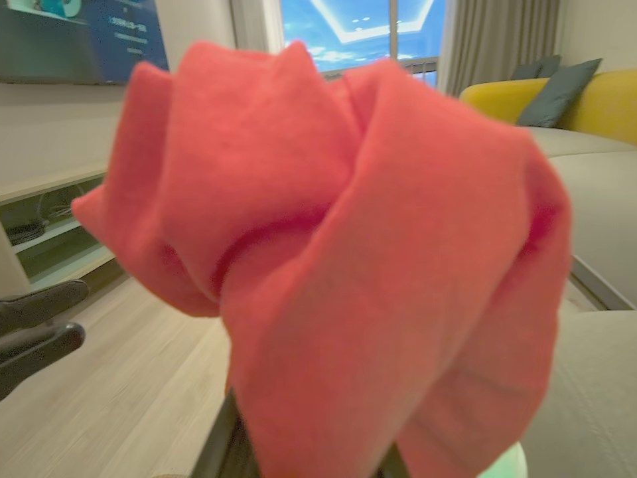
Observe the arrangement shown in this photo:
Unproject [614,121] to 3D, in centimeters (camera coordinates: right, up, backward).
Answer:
(158.5, 63.3, -181.8)

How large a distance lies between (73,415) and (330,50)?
4201 mm

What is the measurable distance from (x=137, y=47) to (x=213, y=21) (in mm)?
1361

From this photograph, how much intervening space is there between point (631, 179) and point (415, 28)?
3535mm

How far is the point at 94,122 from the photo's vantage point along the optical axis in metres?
1.689

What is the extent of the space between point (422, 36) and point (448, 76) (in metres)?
0.787

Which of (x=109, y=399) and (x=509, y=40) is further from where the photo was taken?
(x=509, y=40)

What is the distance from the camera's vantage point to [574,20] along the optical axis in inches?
111.29

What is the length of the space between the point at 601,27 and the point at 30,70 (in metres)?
3.615

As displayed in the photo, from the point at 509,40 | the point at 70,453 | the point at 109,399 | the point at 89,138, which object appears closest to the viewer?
the point at 70,453

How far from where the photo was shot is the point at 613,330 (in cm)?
42.9

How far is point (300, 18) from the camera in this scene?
12.541 feet

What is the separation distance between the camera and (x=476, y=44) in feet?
10.631

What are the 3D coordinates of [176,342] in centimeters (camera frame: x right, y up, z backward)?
(-46.8, -34.5, -106.3)

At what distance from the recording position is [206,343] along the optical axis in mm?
1046

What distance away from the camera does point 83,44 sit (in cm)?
153.3

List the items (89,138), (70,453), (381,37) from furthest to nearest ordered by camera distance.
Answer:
1. (381,37)
2. (89,138)
3. (70,453)

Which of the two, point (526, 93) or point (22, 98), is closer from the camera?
point (22, 98)

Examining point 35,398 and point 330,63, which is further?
point 330,63

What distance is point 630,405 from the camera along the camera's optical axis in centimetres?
32.9

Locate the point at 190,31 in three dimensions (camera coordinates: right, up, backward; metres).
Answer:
(-1.031, 1.678, -2.587)

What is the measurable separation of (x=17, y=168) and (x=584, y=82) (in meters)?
3.087

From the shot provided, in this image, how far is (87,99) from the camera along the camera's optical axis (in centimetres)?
164.2
